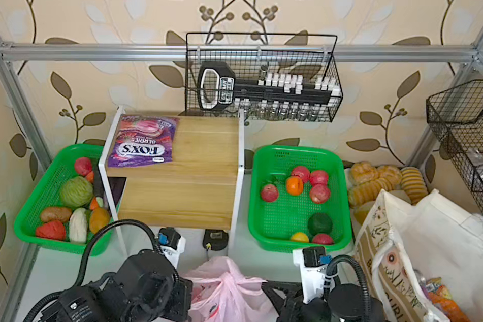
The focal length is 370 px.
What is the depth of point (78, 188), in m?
1.060
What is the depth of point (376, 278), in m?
0.787
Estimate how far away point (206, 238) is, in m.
1.031
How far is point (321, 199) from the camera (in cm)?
110.3
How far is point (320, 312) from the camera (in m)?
0.606
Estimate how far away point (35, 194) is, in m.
1.051
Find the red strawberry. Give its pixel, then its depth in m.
(49, 229), 0.999 m
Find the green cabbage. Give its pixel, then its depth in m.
(76, 191), 1.058 m
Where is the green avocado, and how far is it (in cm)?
(317, 223), 102.8 cm
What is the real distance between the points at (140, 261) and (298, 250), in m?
0.281
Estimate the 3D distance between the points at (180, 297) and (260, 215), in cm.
56.3
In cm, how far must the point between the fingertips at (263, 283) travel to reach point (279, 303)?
5.0
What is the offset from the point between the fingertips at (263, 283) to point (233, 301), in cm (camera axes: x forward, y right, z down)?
-2.5, -5.9, 3.0
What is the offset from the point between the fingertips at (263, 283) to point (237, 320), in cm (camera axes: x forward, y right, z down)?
-1.7, -5.0, 6.5
